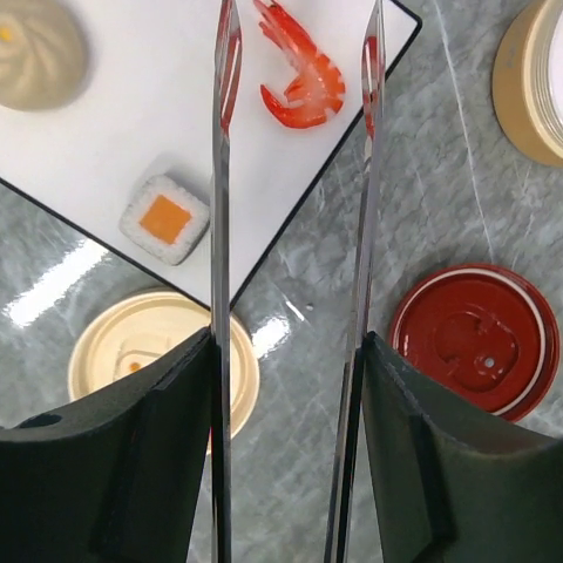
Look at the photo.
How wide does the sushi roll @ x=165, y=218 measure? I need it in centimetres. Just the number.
4.1
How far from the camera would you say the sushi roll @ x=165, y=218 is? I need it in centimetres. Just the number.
25.3
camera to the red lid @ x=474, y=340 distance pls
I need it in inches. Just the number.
12.8
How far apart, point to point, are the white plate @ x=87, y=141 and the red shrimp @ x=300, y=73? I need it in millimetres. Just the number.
128
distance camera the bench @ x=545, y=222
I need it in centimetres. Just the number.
34.0
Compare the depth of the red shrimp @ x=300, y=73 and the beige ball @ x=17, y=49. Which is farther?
red shrimp
